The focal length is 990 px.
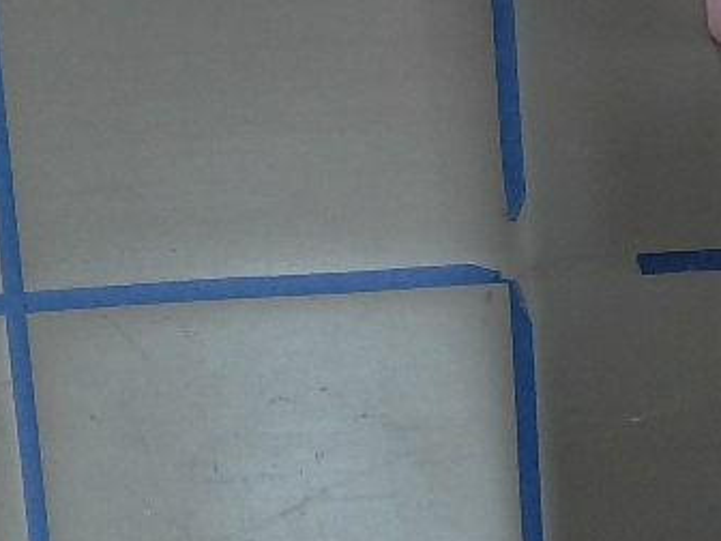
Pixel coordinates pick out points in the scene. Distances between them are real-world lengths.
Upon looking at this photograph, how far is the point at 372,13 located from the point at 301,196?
9.1 centimetres

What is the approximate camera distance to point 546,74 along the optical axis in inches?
17.90

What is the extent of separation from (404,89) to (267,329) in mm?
132

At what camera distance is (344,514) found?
49.0 centimetres

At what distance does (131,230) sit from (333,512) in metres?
0.166

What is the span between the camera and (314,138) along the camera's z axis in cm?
47.3

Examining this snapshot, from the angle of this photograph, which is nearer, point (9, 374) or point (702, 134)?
point (702, 134)

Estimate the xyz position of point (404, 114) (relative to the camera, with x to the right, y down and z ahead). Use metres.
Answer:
(0.021, -0.073, 0.466)

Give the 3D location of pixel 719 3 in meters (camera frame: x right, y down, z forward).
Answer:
(0.151, -0.113, 0.404)

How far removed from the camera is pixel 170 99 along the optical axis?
481 millimetres

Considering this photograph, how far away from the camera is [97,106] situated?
48.6cm

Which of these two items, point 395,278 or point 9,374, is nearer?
point 395,278

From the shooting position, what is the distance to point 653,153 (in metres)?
0.451

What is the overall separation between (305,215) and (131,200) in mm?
83

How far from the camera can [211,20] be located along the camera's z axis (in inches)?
18.67

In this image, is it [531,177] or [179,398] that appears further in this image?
[179,398]

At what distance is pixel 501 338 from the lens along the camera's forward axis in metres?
0.470

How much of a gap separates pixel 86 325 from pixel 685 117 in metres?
0.301

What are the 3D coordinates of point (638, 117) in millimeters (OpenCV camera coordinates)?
(129, -72, 450)

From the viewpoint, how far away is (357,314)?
0.479m

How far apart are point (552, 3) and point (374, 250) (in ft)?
0.465
